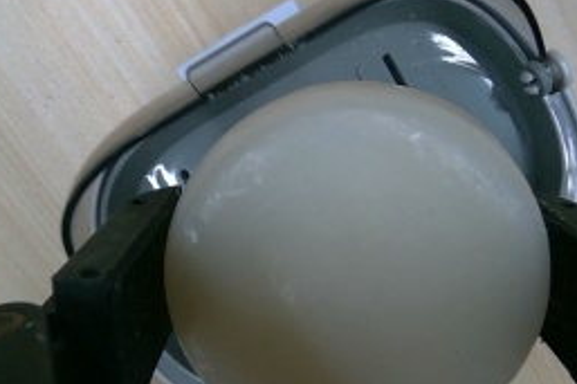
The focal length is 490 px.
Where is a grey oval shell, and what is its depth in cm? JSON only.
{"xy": [454, 43], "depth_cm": 13.0}
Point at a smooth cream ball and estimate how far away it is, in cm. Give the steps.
Pixel: (355, 266)
Endpoints: (167, 267), (548, 267)
Apparent span = 548 - 167 = 381 px
True span ~ 6.3 cm
Distance from the camera = focal length * true span / apparent span = 490 * 6.3 / 381 = 8.1 cm
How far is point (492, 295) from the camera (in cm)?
7.7
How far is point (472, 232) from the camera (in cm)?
7.4
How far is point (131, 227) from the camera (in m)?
0.081
